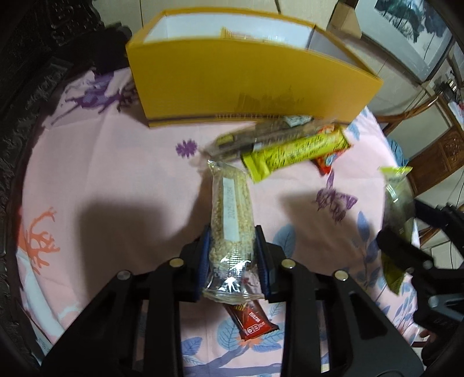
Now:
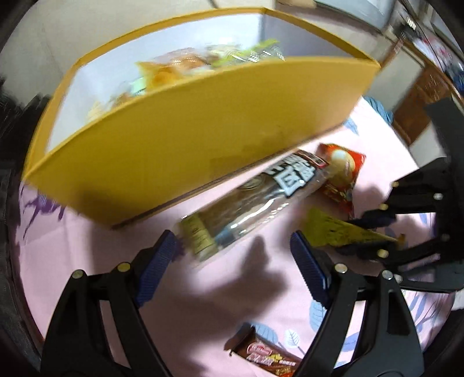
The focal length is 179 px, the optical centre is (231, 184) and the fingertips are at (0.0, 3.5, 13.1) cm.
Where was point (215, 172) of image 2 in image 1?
[239, 107]
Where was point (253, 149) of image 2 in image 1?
[270, 101]
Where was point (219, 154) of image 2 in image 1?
[247, 92]
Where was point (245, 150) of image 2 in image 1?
[264, 99]
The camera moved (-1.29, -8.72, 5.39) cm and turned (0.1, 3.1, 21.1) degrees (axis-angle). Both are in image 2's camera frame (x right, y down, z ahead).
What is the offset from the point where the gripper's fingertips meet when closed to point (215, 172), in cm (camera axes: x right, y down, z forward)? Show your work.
In image 1: (239, 107)
Lens distortion: too large to triangulate
Depth ≈ 15.2 cm
Right of the camera = (x - centre x) × depth / focal length = (215 - 231) × 15.2 / 179 = -1.4 cm
Down from the camera = (y - centre y) × depth / focal length = (172 - 184) × 15.2 / 179 = -1.0 cm
Offset = (right, down, depth) - fingertips = (-1.4, -1.0, 15.2) - (0.0, 3.5, 13.1) = (-1.4, -4.5, 2.1) cm
Between the fingers? no
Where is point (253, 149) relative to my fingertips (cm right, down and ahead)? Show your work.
In image 1: (270, 101)
Lens distortion: too large to triangulate
Depth ≈ 14.9 cm
Right of the camera = (x - centre x) × depth / focal length = (253 - 231) × 14.9 / 179 = 1.8 cm
Down from the camera = (y - centre y) × depth / focal length = (149 - 184) × 14.9 / 179 = -2.9 cm
Offset = (right, down, depth) - fingertips = (1.8, -2.9, 14.9) - (0.0, 3.5, 13.1) = (1.8, -6.4, 1.8) cm
Between the fingers? no
